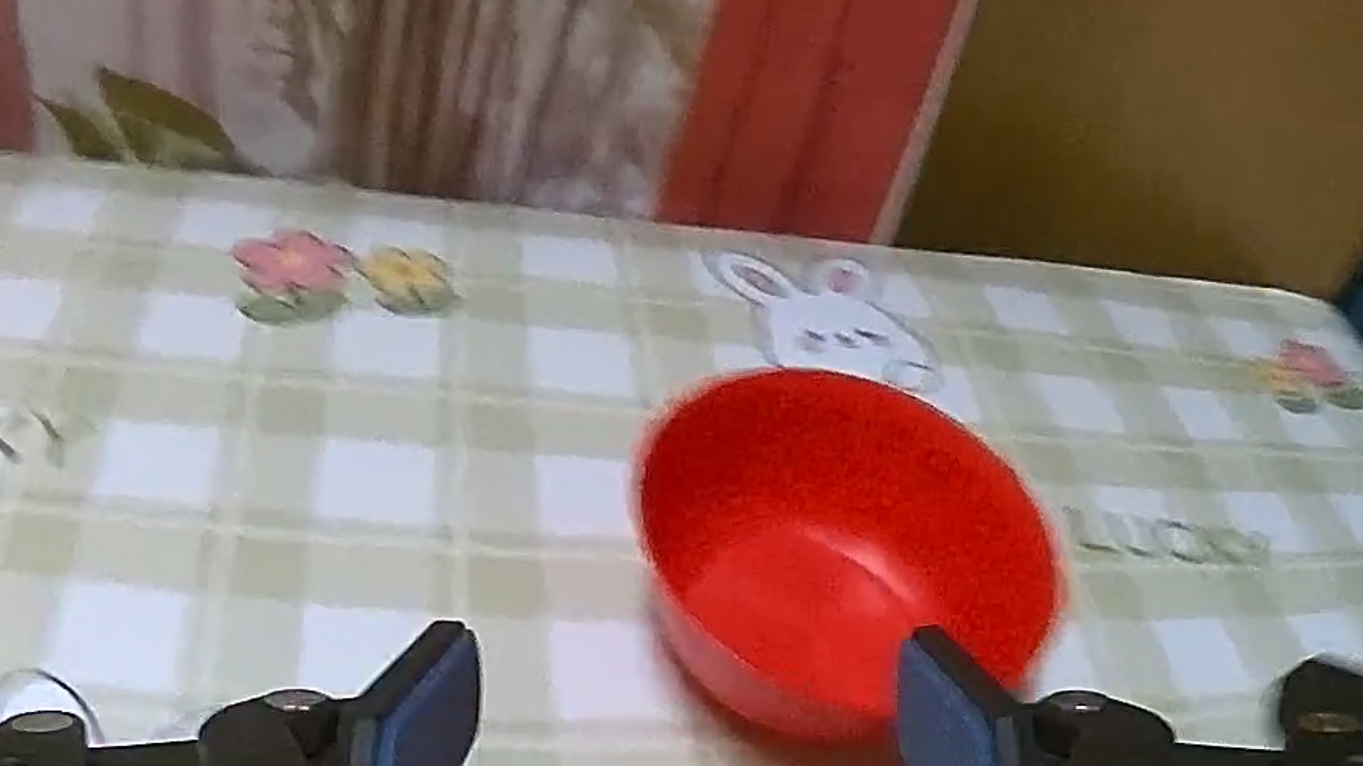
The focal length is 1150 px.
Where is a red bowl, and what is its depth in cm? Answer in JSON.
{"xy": [819, 518], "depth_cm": 32.6}
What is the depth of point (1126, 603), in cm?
34.0
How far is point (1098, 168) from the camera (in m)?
0.502
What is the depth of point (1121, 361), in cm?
45.4
